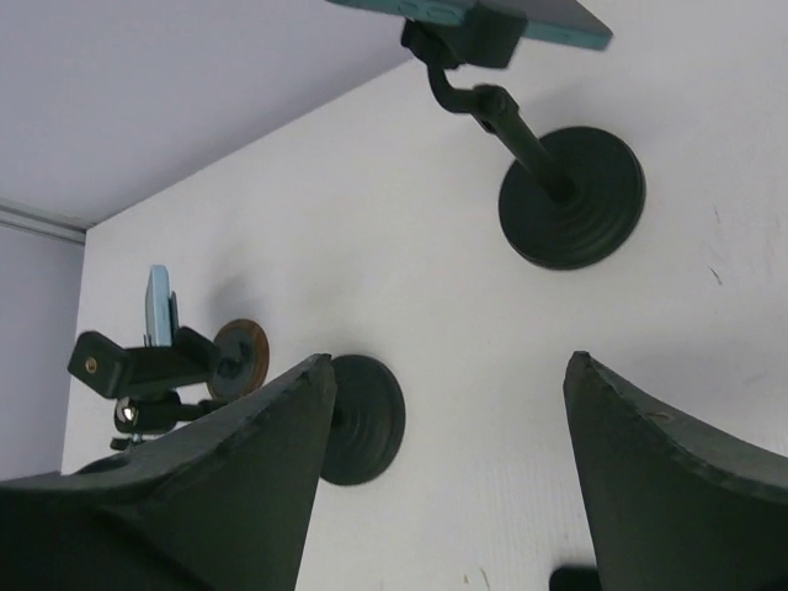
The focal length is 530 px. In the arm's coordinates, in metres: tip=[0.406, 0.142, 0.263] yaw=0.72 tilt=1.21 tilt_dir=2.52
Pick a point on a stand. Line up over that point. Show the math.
Stand: at (574, 181)
Spot straight below the gripper: (644, 409)
Offset right in the image ≈ -0.031 m
Offset up in the image ≈ 0.165 m
Image right, in the arm's axes = (cos(yaw), sin(yaw)) = (cos(0.72), sin(0.72)) = (0.752, 0.659)
Image up, in the arm's axes = (-sin(yaw), cos(yaw)) = (-0.659, 0.752)
Move = offset right × image right + offset up × image up = -0.031 × (0.752, 0.659) + 0.165 × (-0.659, 0.752) = (-0.132, 0.104) m
Target = tip + move = (0.406, 0.142) + (-0.132, 0.104) = (0.274, 0.246) m
Distance to move = √((-0.132)² + 0.104²) = 0.168 m
Lined up to begin with (within 0.02 m)? 0.168 ≥ 0.02, so no
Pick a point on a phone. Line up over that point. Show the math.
Phone: at (581, 27)
Spot straight below the gripper: (644, 409)
Offset right in the image ≈ 0.022 m (measured in the arm's xy plane; from this camera angle, the point appears left of the landing spot)
Offset up in the image ≈ 0.165 m
Image right, in the arm's axes = (cos(yaw), sin(yaw)) = (cos(0.72), sin(0.72)) = (0.752, 0.659)
Image up, in the arm's axes = (-sin(yaw), cos(yaw)) = (-0.659, 0.752)
Move = offset right × image right + offset up × image up = 0.022 × (0.752, 0.659) + 0.165 × (-0.659, 0.752) = (-0.092, 0.139) m
Target = tip + move = (0.406, 0.142) + (-0.092, 0.139) = (0.314, 0.281) m
Distance to move = √((-0.092)² + 0.139²) = 0.167 m
Lined up to begin with (within 0.02 m)? 0.167 ≥ 0.02, so no
